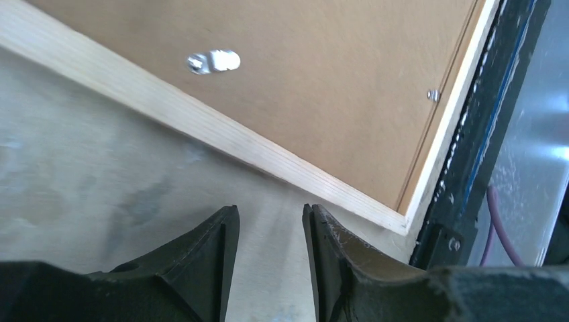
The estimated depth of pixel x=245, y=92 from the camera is 146 millimeters.
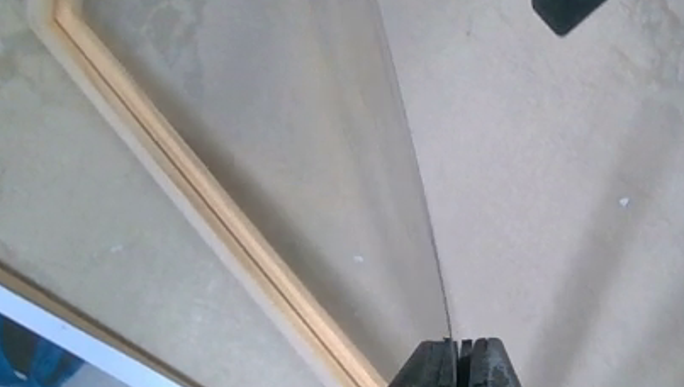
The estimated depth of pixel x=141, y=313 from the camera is 492 millimeters.
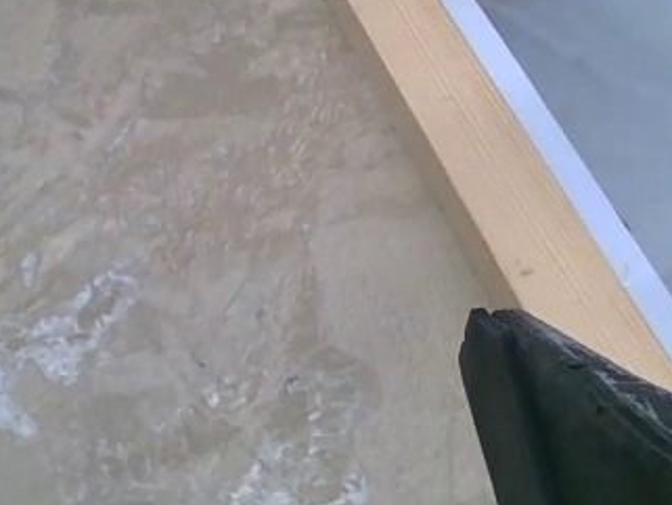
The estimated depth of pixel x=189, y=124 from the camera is 232 millimeters.
